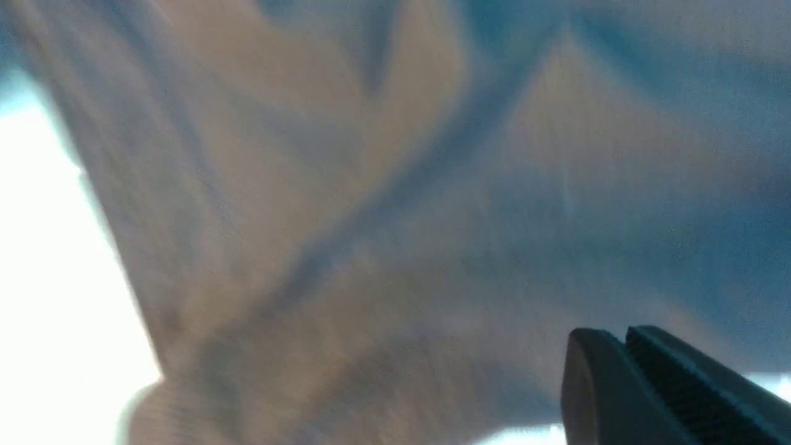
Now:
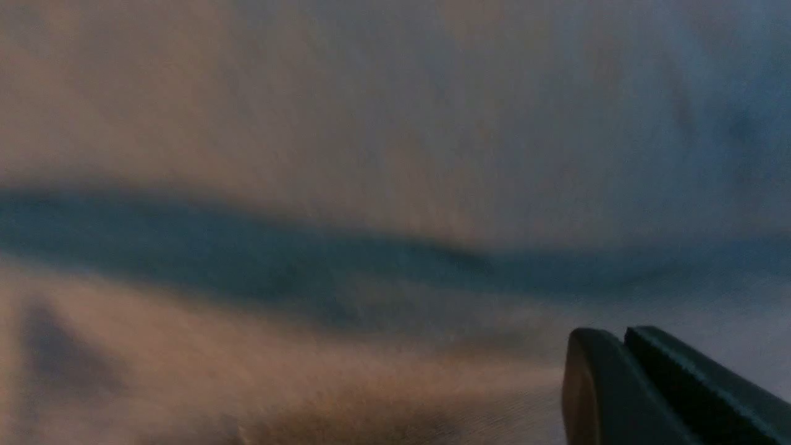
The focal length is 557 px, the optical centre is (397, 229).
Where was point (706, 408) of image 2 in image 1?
on the gripper
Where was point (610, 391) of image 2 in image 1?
on the gripper
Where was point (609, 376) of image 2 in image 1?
on the gripper
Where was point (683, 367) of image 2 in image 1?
on the gripper
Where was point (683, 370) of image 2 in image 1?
on the gripper
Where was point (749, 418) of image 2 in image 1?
on the gripper
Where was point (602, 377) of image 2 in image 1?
on the gripper
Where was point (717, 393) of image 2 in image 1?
on the gripper
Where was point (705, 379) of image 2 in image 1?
on the gripper
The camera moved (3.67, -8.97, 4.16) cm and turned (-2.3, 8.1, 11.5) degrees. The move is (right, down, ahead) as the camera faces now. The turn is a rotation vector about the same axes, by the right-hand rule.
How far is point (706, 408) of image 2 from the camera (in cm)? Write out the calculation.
Match in image 1: it moves with the camera, so can't triangulate
Estimated depth ≈ 8.8 cm
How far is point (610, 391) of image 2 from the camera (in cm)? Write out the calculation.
Match in image 1: it moves with the camera, so can't triangulate
Estimated depth ≈ 9.2 cm
